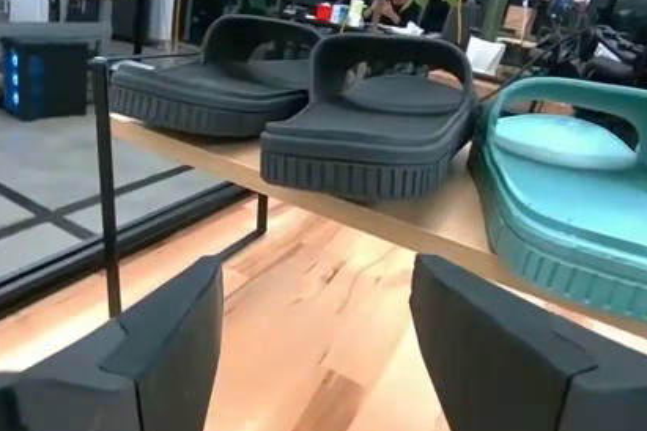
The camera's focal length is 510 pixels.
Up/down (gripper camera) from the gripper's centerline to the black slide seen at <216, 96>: up
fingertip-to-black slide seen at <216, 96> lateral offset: left by 40 millimetres
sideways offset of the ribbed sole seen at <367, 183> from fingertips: right by 29 millimetres
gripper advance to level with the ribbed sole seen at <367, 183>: 108 millimetres
